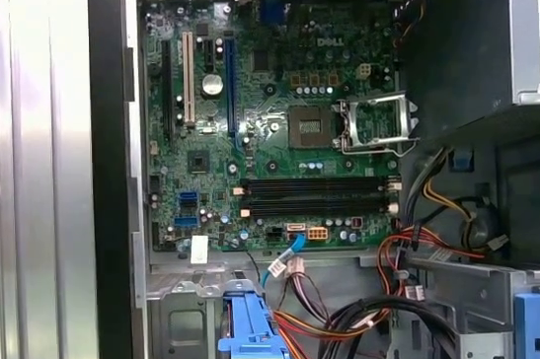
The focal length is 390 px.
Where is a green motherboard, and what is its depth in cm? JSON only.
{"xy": [247, 169], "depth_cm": 37.8}
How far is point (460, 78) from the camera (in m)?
0.293
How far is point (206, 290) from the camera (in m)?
0.240
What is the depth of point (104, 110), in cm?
22.0
